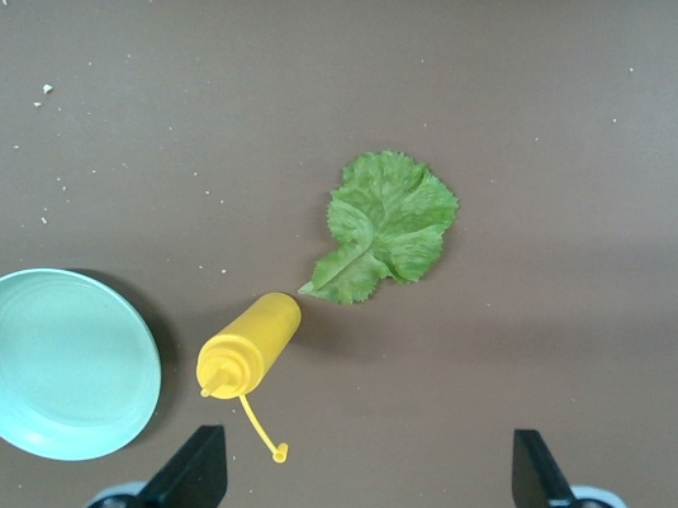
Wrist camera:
Does the hand have to go higher or lower in its camera image to point at the green lettuce leaf near (390, 212)?
Answer:
up
Left or right of the gripper: the yellow squeeze bottle near (235, 360)?
Answer:
left
What's the forward offset of the green lettuce leaf near (390, 212) from the fingertips along the tool axis? (Unit: cm)
Answer:
30.5
What's the forward offset of the yellow squeeze bottle near (235, 360) from the fingertips along the tool axis? (Unit: cm)
Answer:
17.2
